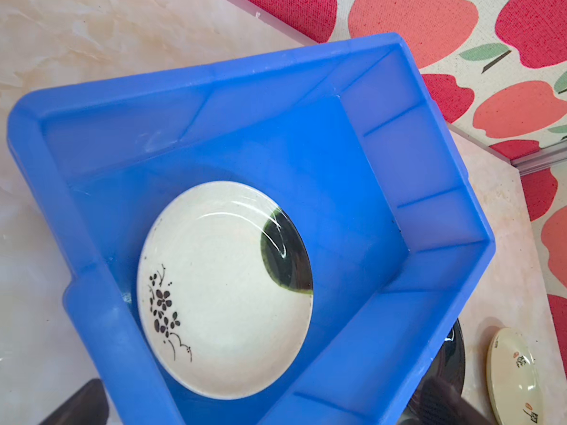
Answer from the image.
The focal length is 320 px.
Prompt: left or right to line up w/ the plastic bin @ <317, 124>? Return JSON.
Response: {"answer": "right"}

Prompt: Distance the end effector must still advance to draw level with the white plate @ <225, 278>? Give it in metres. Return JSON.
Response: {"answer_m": 0.147}

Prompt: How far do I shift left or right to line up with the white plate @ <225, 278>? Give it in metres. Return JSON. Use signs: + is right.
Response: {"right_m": -0.029}

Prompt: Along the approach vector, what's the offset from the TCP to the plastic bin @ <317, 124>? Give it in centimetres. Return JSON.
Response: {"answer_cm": 31.5}

